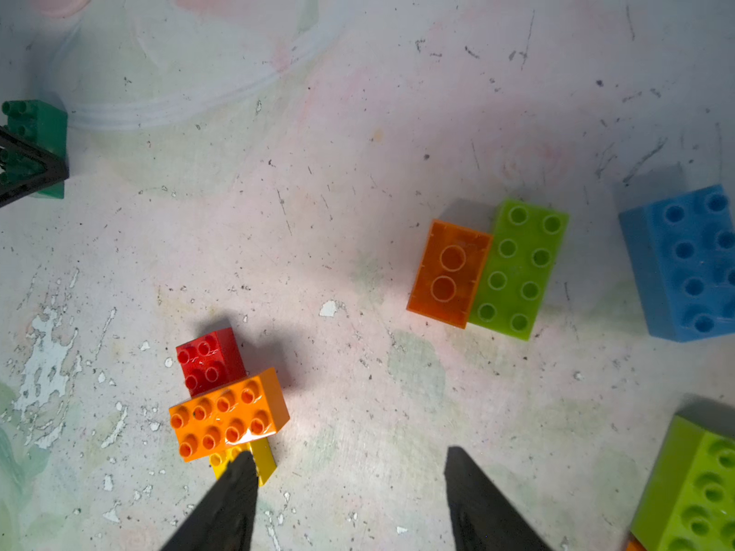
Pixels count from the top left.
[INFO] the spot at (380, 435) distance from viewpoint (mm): 194
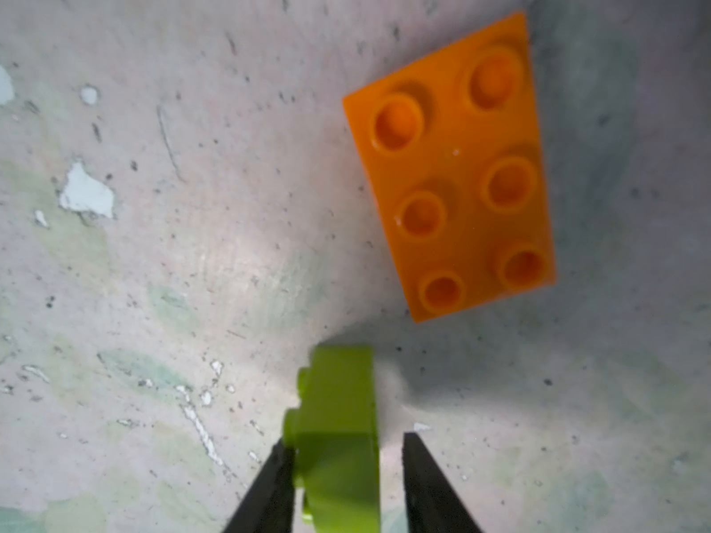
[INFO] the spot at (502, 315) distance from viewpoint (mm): 92
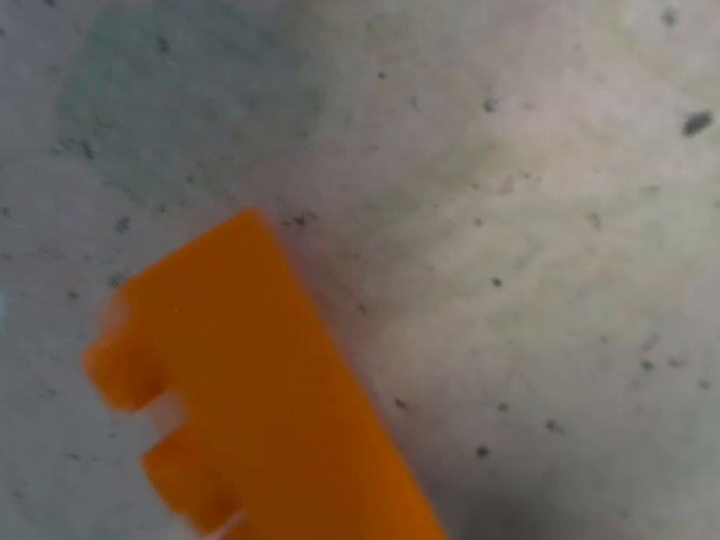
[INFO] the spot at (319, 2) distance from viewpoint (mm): 75
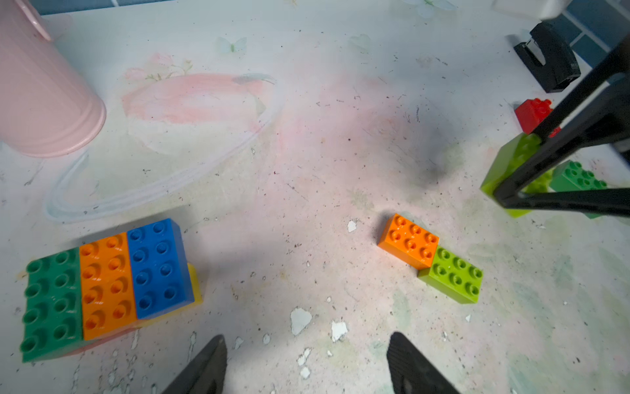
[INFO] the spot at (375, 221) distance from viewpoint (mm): 236
